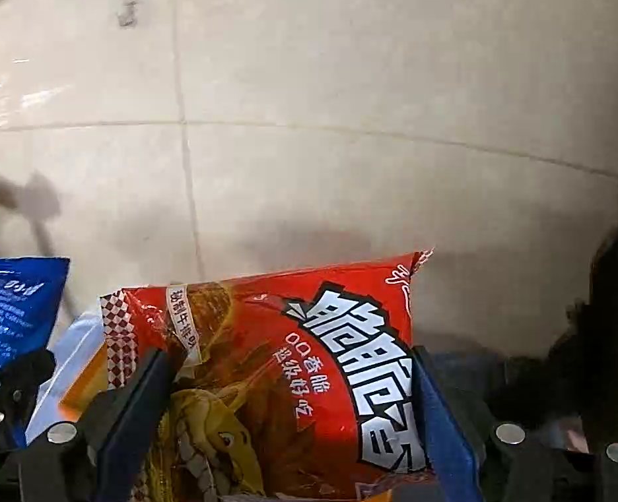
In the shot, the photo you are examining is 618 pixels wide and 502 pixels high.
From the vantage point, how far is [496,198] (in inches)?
15.04

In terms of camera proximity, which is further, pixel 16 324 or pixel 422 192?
pixel 422 192

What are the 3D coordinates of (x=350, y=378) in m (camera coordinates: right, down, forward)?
(0.011, 0.034, 0.105)

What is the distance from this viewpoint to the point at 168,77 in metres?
0.380

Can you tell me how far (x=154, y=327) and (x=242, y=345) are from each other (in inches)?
1.12

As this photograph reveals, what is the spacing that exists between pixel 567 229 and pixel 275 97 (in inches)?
13.26

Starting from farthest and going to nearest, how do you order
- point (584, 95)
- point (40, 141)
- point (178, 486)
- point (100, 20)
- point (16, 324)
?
point (40, 141) → point (100, 20) → point (584, 95) → point (16, 324) → point (178, 486)

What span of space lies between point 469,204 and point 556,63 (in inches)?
6.68

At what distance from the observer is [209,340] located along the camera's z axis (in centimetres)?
11.3

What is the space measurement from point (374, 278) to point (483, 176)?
303 millimetres

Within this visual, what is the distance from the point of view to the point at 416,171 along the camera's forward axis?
1.269 ft

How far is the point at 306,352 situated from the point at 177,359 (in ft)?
0.122

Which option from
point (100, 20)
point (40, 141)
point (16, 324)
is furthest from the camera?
point (40, 141)

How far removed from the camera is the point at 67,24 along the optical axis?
1.174 feet

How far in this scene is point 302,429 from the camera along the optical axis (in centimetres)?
9.9

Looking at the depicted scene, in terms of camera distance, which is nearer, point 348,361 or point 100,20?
point 348,361

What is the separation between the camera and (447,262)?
435mm

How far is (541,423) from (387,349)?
17.93 inches

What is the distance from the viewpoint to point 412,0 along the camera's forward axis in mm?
299

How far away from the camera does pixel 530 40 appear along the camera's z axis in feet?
0.957

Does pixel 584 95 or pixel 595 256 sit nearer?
pixel 584 95

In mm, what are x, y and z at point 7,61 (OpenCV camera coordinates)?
(-404, -257, 395)

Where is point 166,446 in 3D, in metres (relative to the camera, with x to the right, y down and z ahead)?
(-0.038, 0.054, 0.097)
